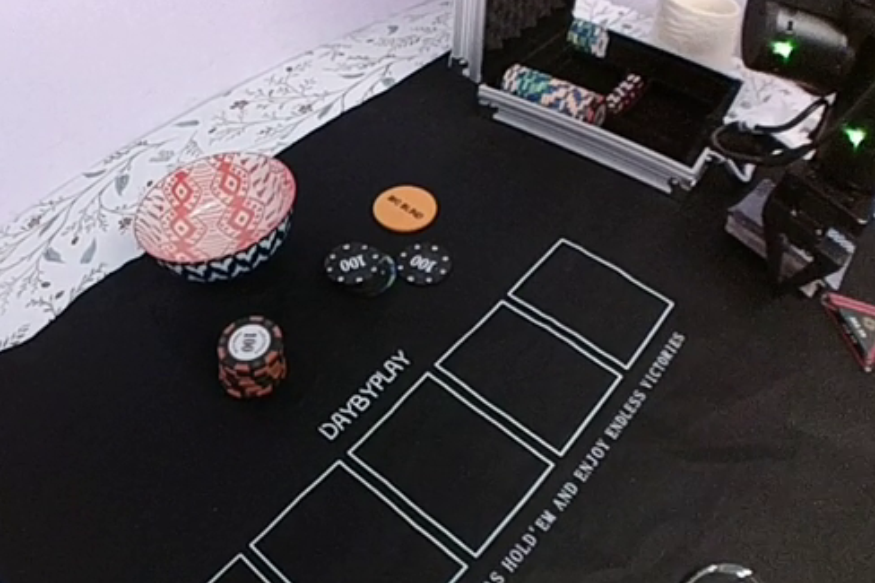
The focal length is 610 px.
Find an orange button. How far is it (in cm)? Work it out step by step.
Pixel: (404, 207)
Endpoints: (372, 209), (438, 209)
Size in pixels = 438 - 372 = 66 px
True size: about 5.1 cm
Distance = focal length * true size / size in pixels = 610 * 5.1 / 66 = 47.1 cm
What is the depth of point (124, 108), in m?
0.55
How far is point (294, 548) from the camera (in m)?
0.32
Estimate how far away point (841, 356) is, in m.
0.34
